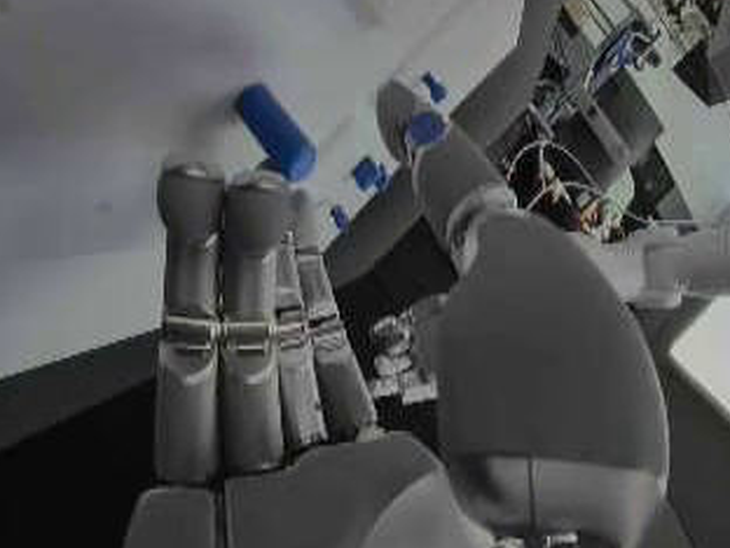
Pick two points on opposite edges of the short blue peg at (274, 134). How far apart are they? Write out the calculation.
Actual size: about 4.3 cm
Edge pixels: (242, 92), (308, 177)
Size in the image = sqrt((308 - 242)^2 + (177 - 92)^2) = 108 px
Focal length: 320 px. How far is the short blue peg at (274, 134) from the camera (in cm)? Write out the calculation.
Distance = focal length * actual size / size in the image = 320 * 4.3 / 108 = 12.7 cm
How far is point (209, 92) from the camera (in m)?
0.110
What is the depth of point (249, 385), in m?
0.080
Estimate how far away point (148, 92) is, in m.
0.088
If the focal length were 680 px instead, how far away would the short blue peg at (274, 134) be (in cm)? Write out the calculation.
Distance = focal length * actual size / size in the image = 680 * 4.3 / 108 = 27.1 cm
